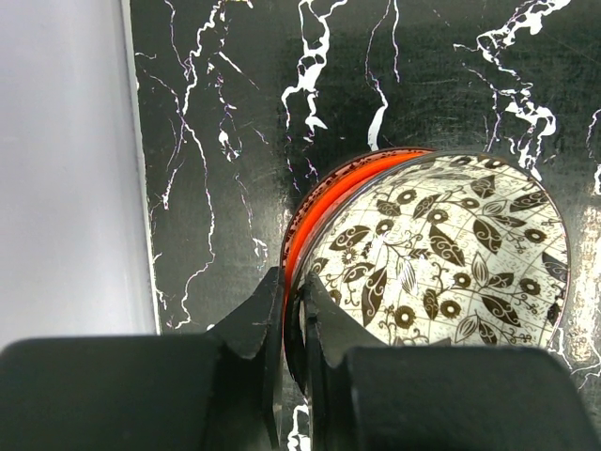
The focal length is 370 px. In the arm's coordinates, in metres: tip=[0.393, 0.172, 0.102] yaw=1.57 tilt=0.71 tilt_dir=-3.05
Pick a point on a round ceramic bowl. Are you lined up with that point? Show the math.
Round ceramic bowl: at (445, 249)
Spot straight below the gripper: (297, 276)
Gap right in the image ≈ 0.067 m
Gap up in the image ≈ 0.007 m
Image right, in the arm's axes = (cos(yaw), sin(yaw)) = (cos(1.57), sin(1.57)) = (0.001, 1.000)
Image up, in the arm's axes = (-sin(yaw), cos(yaw)) = (-1.000, 0.001)
Move = gap right × image right + gap up × image up = 0.067 × (0.001, 1.000) + 0.007 × (-1.000, 0.001) = (-0.007, 0.067) m
Goal = tip + move = (0.393, 0.172) + (-0.007, 0.067) = (0.386, 0.239) m
Distance to move = √((-0.007)² + 0.067²) = 0.067 m
Lined up (within 0.02 m)? 0.067 ≥ 0.02, so no
